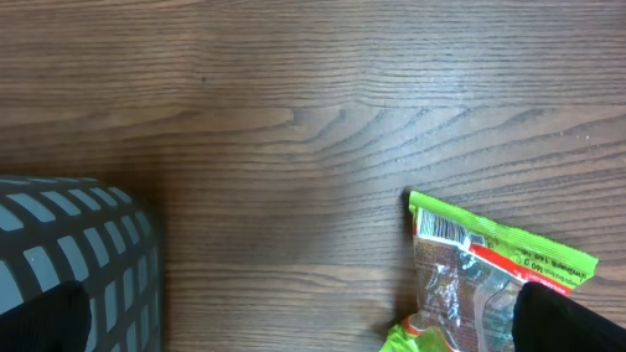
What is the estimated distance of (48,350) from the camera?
7.8 centimetres

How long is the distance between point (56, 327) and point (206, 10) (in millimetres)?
278

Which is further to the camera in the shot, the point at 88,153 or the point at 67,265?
the point at 88,153

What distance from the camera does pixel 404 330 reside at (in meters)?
0.304

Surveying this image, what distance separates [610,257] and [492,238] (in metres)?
0.103

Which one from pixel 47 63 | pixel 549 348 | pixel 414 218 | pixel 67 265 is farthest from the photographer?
pixel 47 63

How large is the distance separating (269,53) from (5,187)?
0.638 feet

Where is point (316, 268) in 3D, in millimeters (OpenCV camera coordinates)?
(2, 73, 324)

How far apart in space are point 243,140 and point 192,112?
0.152ft

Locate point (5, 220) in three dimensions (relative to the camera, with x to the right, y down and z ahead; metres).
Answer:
(-0.122, 0.017, 0.154)

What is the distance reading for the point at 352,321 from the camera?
328 millimetres

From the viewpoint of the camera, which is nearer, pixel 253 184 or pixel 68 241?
pixel 68 241

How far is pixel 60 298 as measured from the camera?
8.0 centimetres

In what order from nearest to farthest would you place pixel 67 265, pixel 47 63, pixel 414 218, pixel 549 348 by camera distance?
pixel 549 348
pixel 67 265
pixel 414 218
pixel 47 63

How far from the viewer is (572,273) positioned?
29.4 cm

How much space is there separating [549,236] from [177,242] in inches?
11.48

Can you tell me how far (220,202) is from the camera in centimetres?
32.1

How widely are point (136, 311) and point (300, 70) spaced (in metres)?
0.201

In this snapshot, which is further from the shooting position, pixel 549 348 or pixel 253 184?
pixel 253 184

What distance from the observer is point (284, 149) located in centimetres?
31.4

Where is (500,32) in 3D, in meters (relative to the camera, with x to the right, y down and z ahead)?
(0.139, -0.106, 0.300)

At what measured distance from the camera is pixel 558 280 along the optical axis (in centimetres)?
29.0

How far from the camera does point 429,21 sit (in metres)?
0.300
